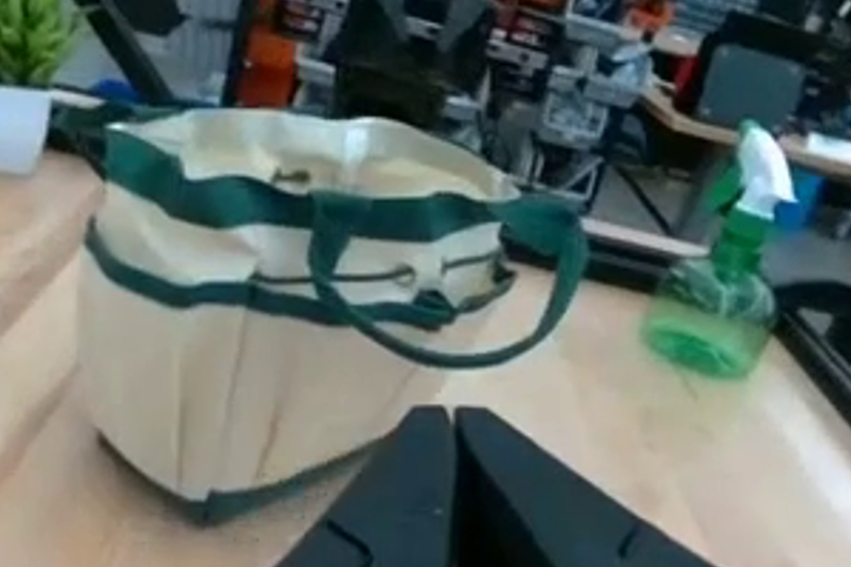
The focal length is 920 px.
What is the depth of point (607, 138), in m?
2.383
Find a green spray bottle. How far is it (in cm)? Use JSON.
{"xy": [707, 326], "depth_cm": 65.2}
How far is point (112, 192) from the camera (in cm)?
36.1
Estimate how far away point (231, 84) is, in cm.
287.1
